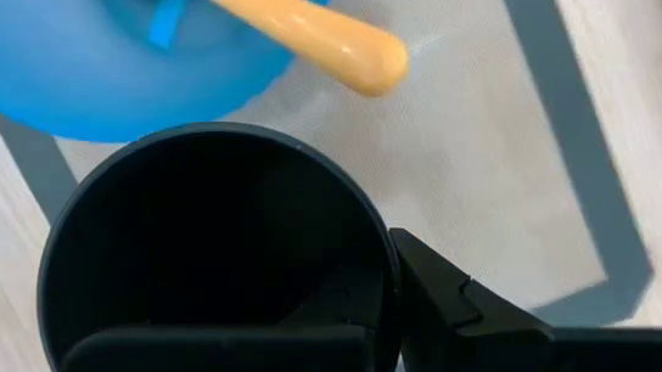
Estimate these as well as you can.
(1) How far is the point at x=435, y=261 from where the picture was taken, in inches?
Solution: 3.2
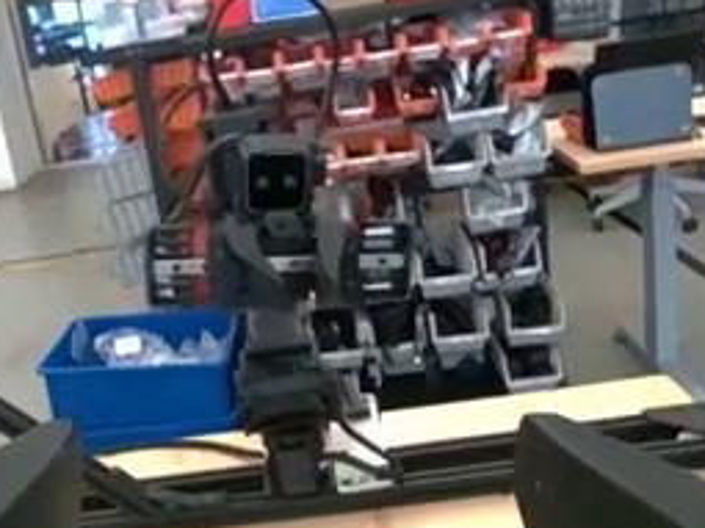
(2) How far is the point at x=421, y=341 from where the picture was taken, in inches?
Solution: 100.1
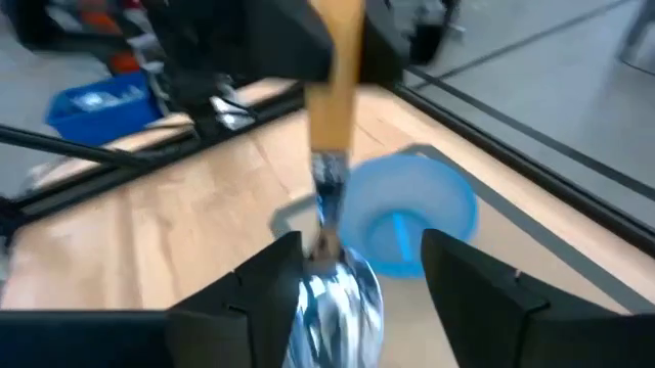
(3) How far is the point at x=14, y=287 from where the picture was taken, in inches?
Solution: 18.3
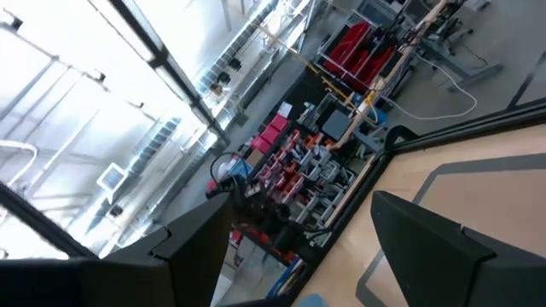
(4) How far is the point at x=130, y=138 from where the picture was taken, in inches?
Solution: 163.2
